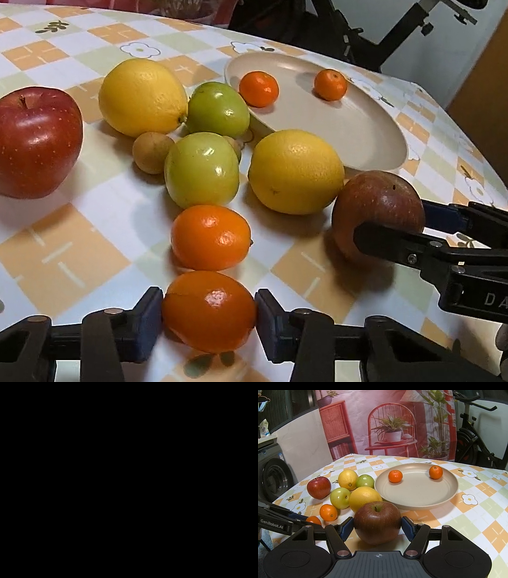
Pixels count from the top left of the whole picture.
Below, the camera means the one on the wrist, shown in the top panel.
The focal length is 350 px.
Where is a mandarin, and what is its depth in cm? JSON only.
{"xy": [208, 312], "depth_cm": 13.5}
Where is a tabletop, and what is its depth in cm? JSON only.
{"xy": [74, 235], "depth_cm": 18.5}
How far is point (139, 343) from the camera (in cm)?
10.3
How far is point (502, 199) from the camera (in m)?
0.378
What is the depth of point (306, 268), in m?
0.212
